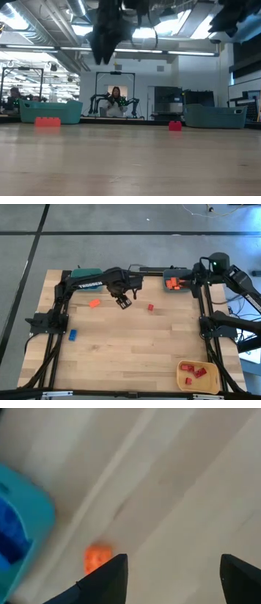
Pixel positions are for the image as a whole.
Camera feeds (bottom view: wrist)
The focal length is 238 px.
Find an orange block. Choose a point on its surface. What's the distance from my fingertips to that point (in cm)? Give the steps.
Where the fingertips would meet: pixel (173, 567), depth ≈ 11.0 cm
Orange block: pixel (97, 558), depth ≈ 30.5 cm
Forward = object depth − fingertip depth = 30.5 − 11.0 = 19.5 cm
Right of the fingertips ≈ -7.9 cm
Down from the fingertips ≈ 2.3 cm
Distance = √(forward² + right² + down²) = √(19.5² + (-7.9)² + 2.3²) = 21.2 cm
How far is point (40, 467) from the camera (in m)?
0.301
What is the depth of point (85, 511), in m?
0.308
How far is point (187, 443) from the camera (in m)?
0.261
